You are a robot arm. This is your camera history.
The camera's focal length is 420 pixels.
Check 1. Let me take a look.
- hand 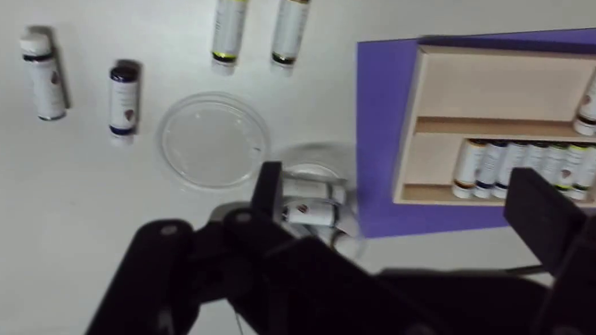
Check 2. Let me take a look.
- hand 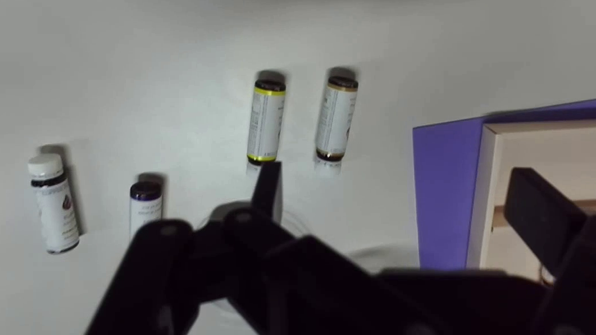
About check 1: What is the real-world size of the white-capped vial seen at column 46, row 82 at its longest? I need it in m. 0.080 m.
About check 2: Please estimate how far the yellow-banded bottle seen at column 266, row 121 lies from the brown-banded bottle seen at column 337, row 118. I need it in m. 0.056 m.
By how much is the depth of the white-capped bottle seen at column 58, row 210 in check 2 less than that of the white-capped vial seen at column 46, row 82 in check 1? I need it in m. 0.056 m.
